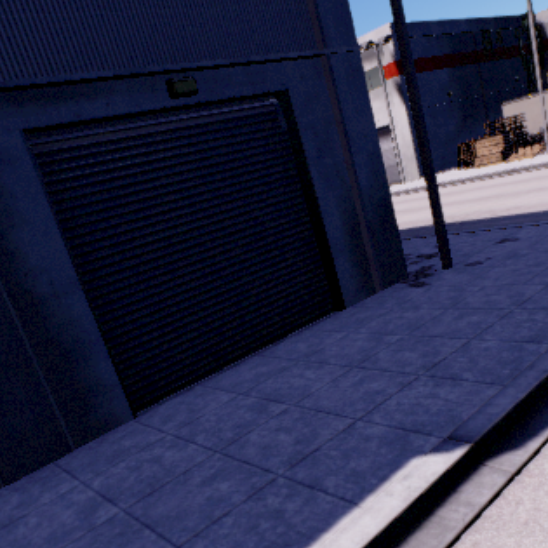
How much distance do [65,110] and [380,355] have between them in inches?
227

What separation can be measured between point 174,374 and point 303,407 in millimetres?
3258

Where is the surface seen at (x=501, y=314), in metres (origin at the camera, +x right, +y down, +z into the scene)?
(3.63, 0.65, 8.52)

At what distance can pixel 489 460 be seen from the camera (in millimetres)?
5120

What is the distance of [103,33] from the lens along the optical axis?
29.5ft

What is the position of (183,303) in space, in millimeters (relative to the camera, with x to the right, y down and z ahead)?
(-1531, 566, 9879)

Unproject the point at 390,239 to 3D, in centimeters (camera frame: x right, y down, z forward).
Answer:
(264, -72, 1238)

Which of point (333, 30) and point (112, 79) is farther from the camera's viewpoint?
point (333, 30)

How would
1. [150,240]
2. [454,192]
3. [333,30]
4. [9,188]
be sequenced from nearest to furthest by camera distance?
1. [9,188]
2. [150,240]
3. [333,30]
4. [454,192]

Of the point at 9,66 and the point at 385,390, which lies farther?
the point at 9,66

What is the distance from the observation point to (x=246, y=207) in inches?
424

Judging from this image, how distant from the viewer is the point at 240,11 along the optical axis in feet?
34.5

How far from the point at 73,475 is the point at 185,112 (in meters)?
6.25

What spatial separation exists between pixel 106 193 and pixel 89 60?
6.20 ft

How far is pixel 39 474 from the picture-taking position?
7626 millimetres

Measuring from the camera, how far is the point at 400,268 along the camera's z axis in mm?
12567

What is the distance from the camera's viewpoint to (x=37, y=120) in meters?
8.35

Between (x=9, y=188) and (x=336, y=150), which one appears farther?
(x=336, y=150)

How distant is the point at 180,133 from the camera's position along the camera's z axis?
10045 mm

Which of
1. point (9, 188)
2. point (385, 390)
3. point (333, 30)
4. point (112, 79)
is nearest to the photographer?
point (385, 390)

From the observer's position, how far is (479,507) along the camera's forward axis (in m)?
4.49

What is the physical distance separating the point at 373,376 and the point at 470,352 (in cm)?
138

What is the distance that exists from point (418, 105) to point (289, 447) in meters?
8.39
